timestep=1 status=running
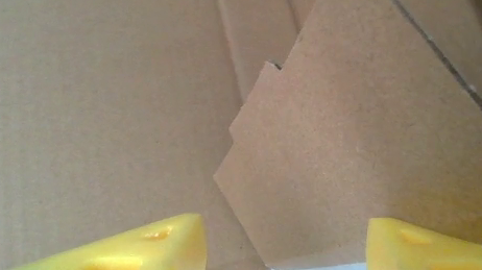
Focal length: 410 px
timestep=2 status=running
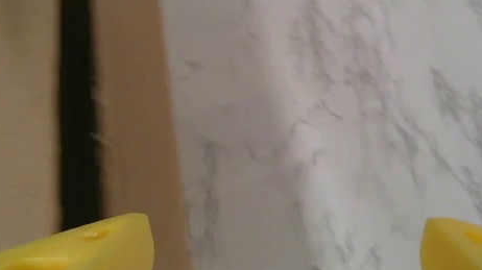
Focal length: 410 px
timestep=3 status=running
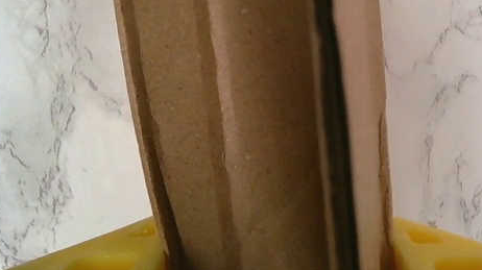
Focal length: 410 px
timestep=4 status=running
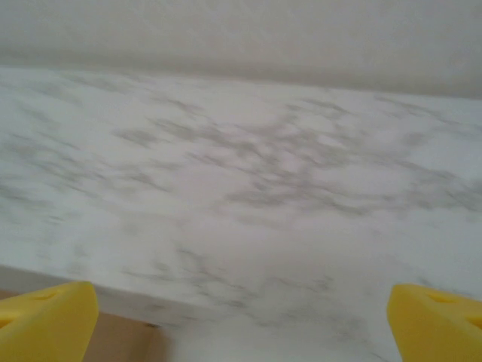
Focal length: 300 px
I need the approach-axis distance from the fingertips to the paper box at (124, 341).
approximately 3.6 in
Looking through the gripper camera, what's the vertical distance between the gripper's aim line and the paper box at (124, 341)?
down: 5.6 in
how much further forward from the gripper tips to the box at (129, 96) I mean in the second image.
approximately 4.6 in
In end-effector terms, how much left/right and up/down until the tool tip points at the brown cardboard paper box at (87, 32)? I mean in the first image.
left: 4.3 in and up: 0.1 in
